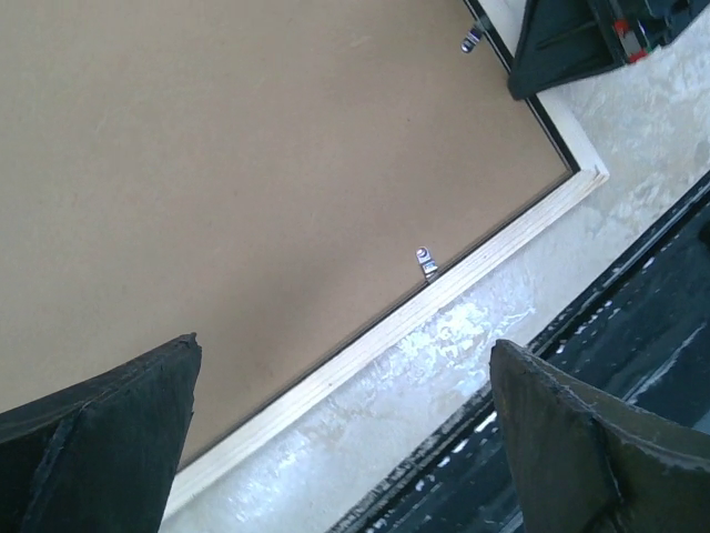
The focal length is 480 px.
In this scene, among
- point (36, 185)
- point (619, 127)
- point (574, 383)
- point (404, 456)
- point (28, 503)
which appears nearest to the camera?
point (28, 503)

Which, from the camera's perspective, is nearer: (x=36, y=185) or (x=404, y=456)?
(x=36, y=185)

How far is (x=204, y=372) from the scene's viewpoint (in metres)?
0.263

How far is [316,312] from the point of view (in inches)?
10.82

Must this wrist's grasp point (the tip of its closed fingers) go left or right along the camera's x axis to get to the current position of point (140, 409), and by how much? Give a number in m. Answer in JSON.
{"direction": "left", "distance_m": 0.045}

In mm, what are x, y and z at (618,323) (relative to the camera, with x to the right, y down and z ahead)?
(178, 39, 314)

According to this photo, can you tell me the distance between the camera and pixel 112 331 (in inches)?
10.01

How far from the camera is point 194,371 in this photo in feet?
0.473

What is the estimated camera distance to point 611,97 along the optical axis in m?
0.313

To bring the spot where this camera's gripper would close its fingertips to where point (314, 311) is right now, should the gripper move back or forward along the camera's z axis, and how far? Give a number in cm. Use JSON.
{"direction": "forward", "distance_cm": 12.6}

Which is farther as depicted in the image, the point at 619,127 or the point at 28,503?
the point at 619,127

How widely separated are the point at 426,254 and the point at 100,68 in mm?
203

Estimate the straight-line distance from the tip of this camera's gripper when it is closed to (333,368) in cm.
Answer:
13.0

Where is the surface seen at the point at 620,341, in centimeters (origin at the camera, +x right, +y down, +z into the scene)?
(18.0, 5.1, 31.4)

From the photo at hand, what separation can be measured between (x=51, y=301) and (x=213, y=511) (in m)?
0.142

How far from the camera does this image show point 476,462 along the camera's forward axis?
0.969 ft

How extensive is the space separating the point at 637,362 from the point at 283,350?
0.781ft

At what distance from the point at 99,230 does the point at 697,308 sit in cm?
38.5

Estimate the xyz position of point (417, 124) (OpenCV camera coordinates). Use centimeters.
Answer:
(3.8, -8.5, 28.5)

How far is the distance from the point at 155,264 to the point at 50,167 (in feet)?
0.235

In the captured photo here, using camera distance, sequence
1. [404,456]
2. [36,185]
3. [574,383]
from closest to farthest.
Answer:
[574,383]
[36,185]
[404,456]

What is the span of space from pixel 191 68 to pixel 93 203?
0.090 metres

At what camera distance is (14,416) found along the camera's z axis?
0.086 meters

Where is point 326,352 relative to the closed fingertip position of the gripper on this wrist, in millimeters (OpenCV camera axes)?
(-13, 24, 128)

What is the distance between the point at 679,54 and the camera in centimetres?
32.3

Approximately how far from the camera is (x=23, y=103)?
247 millimetres

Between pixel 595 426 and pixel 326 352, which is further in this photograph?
pixel 326 352
